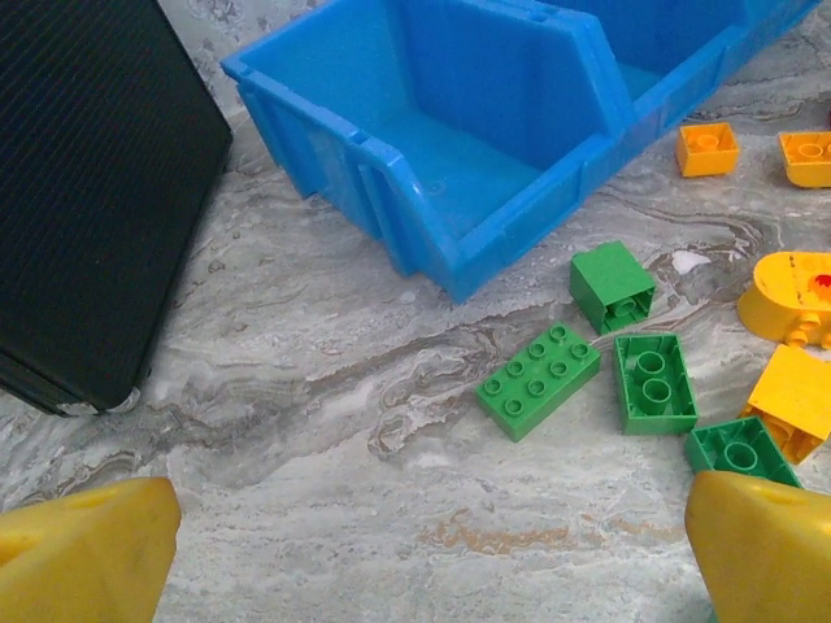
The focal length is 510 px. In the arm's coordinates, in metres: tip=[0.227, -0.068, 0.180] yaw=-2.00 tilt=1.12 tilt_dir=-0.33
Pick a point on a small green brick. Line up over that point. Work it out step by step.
Small green brick: pixel (558, 362)
Where the gripper would land: (504, 621)
Offset right in the picture ≈ 0.041 m
Offset up in the picture ≈ 0.117 m
Picture right, in the arm's axes = (cos(yaw), sin(yaw)) = (cos(-2.00), sin(-2.00)) = (-0.416, -0.909)
Picture up, in the arm's axes = (-sin(yaw), cos(yaw)) = (0.909, -0.416)
Move = offset right · picture right + offset up · picture up = 0.041 · (-0.416, -0.909) + 0.117 · (0.909, -0.416) = (0.089, -0.086) m
Goal = tip + move = (0.227, -0.068) + (0.089, -0.086) = (0.316, -0.154) m
Length of the move = √(0.089² + (-0.086)²) = 0.124 m
Already lined up (within 0.02 m)? 0.124 ≥ 0.02, so no
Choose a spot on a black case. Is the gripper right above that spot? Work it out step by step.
Black case: pixel (117, 135)
Where the gripper would land: (504, 621)
Offset right in the picture ≈ -0.221 m
Offset up in the picture ≈ 0.267 m
Picture right, in the arm's axes = (cos(yaw), sin(yaw)) = (cos(-2.00), sin(-2.00)) = (-0.416, -0.909)
Picture up, in the arm's axes = (-sin(yaw), cos(yaw)) = (0.909, -0.416)
Move = offset right · picture right + offset up · picture up = -0.221 · (-0.416, -0.909) + 0.267 · (0.909, -0.416) = (0.335, 0.090) m
Goal = tip + move = (0.227, -0.068) + (0.335, 0.090) = (0.562, 0.022) m
Length of the move = √(0.335² + 0.090²) = 0.347 m
Lined up (within 0.02 m)? 0.347 ≥ 0.02, so no
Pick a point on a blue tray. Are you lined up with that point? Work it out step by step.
Blue tray: pixel (457, 123)
Where the gripper would land: (504, 621)
Offset right in the picture ≈ -0.006 m
Offset up in the picture ≈ 0.370 m
Picture right, in the arm's axes = (cos(yaw), sin(yaw)) = (cos(-2.00), sin(-2.00)) = (-0.416, -0.909)
Picture up, in the arm's axes = (-sin(yaw), cos(yaw)) = (0.909, -0.416)
Move = offset right · picture right + offset up · picture up = -0.006 · (-0.416, -0.909) + 0.370 · (0.909, -0.416) = (0.339, -0.148) m
Goal = tip + move = (0.227, -0.068) + (0.339, -0.148) = (0.566, -0.216) m
Length of the move = √(0.339² + (-0.148)²) = 0.370 m
Lined up (within 0.02 m)? 0.370 ≥ 0.02, so no
